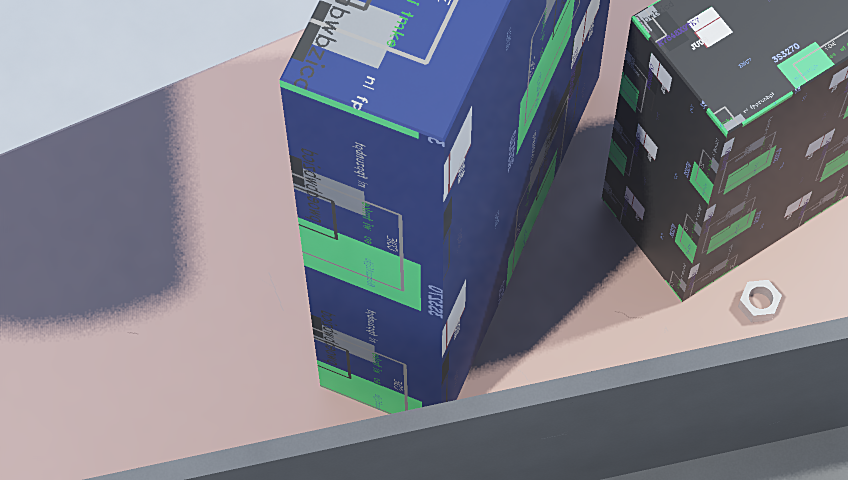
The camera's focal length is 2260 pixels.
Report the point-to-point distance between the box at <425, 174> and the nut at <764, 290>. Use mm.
301 millimetres
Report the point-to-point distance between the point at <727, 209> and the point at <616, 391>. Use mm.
108 millimetres
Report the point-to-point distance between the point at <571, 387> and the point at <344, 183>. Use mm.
140 millimetres
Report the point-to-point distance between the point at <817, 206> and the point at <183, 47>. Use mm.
1169 millimetres
